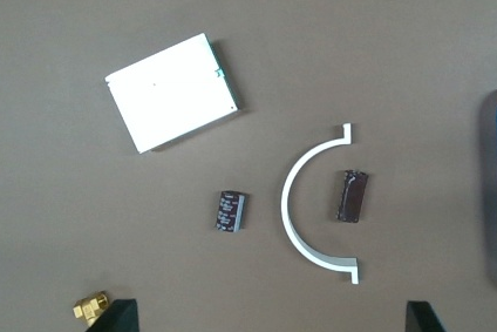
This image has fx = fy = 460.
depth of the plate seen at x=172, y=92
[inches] About 21.0 inches.
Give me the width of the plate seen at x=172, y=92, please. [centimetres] Just about 13.1 centimetres.
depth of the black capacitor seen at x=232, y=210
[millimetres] Close to 557 millimetres.
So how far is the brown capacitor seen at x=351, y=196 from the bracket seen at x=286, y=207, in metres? Just about 0.080 metres.
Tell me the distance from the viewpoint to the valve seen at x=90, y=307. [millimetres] Estimated at 576 millimetres.
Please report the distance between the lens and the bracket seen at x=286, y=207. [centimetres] 55.8 centimetres from the camera.
